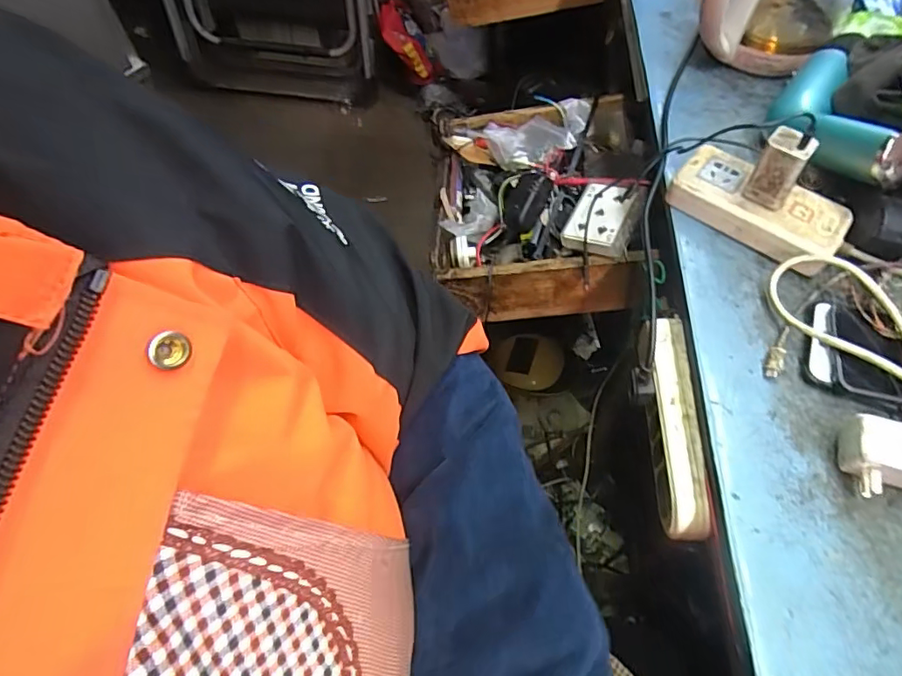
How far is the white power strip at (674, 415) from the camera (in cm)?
43.8
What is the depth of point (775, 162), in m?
0.443
